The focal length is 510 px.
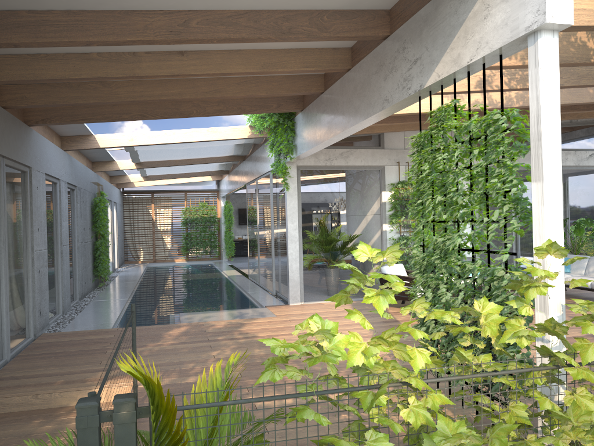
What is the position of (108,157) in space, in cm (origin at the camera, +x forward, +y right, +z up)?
(1356, -498, 172)

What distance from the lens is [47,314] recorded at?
26.8 feet

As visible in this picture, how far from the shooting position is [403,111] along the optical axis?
7.92 m

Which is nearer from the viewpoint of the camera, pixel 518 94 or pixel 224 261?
pixel 518 94

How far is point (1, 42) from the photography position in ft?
14.1

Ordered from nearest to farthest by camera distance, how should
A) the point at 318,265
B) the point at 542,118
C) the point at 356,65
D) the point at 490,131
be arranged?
the point at 542,118
the point at 490,131
the point at 356,65
the point at 318,265

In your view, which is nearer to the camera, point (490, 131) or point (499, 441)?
point (499, 441)

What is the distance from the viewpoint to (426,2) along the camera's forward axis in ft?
14.5

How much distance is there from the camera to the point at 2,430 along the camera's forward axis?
4504 millimetres

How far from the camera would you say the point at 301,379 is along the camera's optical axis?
5.16m

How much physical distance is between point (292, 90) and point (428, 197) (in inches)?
133

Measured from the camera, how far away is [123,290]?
41.8ft

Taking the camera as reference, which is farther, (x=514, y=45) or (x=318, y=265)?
(x=318, y=265)

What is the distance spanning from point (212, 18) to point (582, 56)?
413 cm

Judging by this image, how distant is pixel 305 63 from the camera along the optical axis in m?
6.09

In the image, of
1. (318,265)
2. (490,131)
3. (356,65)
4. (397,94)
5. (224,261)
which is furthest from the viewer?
(224,261)

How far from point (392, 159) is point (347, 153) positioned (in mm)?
962

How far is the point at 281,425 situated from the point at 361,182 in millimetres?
6761

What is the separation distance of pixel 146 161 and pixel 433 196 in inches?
448

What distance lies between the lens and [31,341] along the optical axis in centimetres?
727

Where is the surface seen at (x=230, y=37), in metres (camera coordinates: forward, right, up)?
(4.75, -0.61, 1.71)

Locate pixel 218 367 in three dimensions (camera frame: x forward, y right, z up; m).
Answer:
(2.38, -0.36, -0.67)

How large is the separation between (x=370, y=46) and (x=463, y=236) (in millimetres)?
2625
